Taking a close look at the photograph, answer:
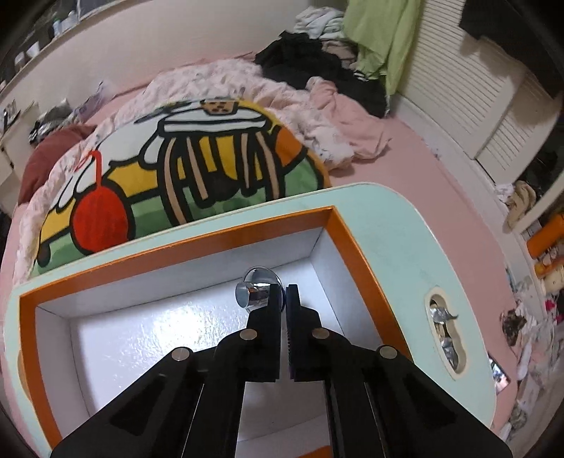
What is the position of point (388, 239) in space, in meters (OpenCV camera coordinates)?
(0.108, 0.004, 0.197)

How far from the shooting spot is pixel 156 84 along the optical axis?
0.493 meters

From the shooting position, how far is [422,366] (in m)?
0.134

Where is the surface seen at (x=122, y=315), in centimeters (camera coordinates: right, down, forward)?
(-12.9, 6.5, 13.3)

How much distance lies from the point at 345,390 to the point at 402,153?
0.778 meters

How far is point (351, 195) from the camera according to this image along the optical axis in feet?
0.725

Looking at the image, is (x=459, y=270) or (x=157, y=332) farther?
(x=459, y=270)

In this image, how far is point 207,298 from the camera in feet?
0.499

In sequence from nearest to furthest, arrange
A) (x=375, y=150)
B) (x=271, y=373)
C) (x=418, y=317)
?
1. (x=271, y=373)
2. (x=418, y=317)
3. (x=375, y=150)

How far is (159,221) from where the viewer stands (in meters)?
0.174

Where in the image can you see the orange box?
(176, 254)

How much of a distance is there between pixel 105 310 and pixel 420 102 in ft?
3.638

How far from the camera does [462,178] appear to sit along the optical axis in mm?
598

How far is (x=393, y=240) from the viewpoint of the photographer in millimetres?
197

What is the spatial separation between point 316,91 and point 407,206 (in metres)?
0.527

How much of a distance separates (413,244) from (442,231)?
405 millimetres

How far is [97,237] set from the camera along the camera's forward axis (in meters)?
0.153

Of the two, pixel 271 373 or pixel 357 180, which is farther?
pixel 357 180
